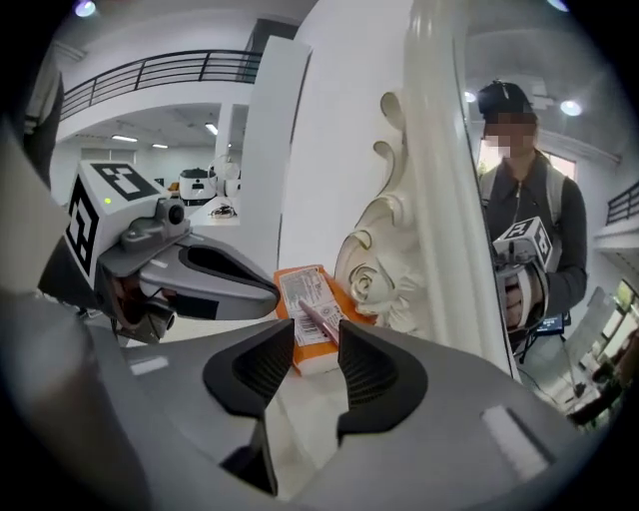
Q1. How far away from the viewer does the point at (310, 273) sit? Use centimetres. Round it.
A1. about 23cm

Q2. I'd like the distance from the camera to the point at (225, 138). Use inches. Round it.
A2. about 83in

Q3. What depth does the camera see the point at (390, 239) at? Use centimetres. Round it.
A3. about 15cm

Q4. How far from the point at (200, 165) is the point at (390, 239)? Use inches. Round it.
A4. about 188in

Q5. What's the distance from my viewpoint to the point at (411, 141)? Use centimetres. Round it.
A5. about 11cm

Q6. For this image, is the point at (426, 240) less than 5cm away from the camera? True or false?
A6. false

